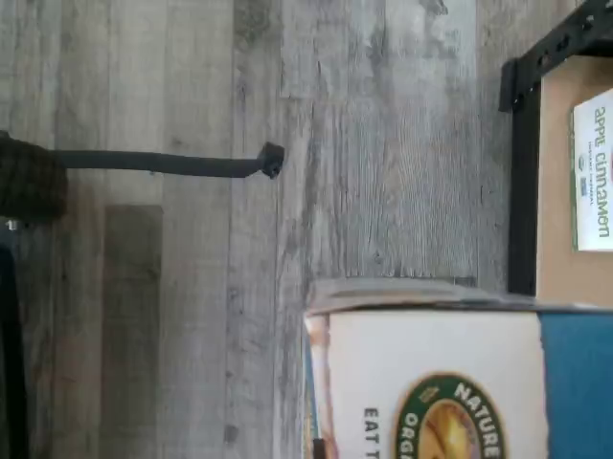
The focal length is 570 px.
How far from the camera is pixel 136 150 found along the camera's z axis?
22.61 inches

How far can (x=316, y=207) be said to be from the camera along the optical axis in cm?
57.8

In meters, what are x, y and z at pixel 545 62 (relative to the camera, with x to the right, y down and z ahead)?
(0.196, -0.151, 0.494)

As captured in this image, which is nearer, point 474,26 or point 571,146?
point 571,146

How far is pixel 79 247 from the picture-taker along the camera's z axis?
56.8cm

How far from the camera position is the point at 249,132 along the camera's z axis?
1.902ft

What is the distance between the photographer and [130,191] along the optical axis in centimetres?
57.2

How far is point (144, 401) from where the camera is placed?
0.563m

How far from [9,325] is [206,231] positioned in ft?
0.666

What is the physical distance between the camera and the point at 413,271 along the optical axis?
22.76 inches

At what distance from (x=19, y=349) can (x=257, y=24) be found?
39.5 cm

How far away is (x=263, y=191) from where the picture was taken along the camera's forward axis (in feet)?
1.893

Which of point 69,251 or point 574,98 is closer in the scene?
point 574,98

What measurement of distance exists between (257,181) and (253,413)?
229 mm

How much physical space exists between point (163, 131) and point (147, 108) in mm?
27

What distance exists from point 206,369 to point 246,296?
8.0 centimetres

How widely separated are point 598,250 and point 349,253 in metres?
0.222

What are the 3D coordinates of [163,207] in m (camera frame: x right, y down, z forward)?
(-0.150, -0.033, 0.573)

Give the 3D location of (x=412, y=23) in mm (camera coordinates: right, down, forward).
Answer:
(99, -221, 591)

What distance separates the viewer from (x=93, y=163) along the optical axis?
570mm
